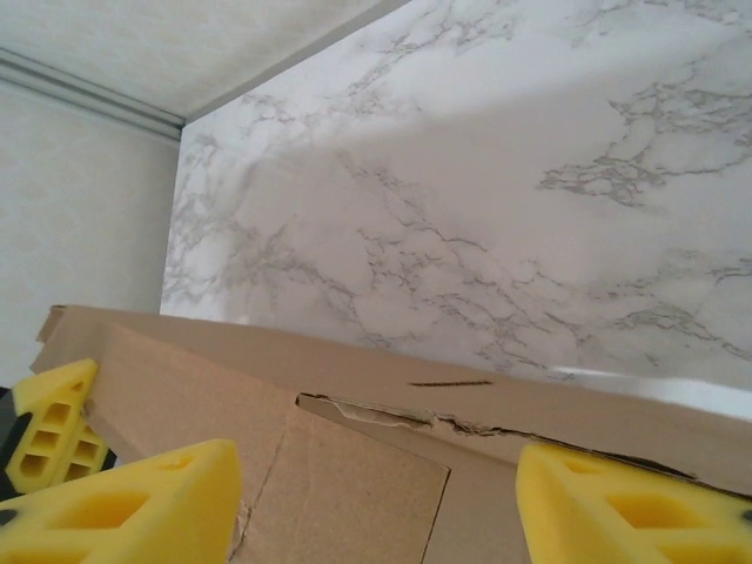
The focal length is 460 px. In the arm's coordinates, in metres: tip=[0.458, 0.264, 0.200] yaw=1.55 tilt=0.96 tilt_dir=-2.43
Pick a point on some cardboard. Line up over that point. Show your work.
Cardboard: at (380, 455)
Going straight down, the gripper lands at: (451, 452)
Offset right in the picture ≈ -0.021 m
Offset up in the picture ≈ -0.002 m
Picture right, in the arm's axes = (cos(yaw), sin(yaw)) = (cos(1.55), sin(1.55)) = (0.021, 1.000)
Picture up, in the arm's axes = (-sin(yaw), cos(yaw)) = (-1.000, 0.021)
Move = offset right · picture right + offset up · picture up = -0.021 · (0.021, 1.000) + (-0.002) · (-1.000, 0.021) = (0.002, -0.021) m
New position = tip + move = (0.458, 0.264) + (0.002, -0.021) = (0.460, 0.243) m
Distance to move = √(0.002² + (-0.021)²) = 0.021 m
Already lined up (within 0.02 m)? 0.021 ≥ 0.02, so no
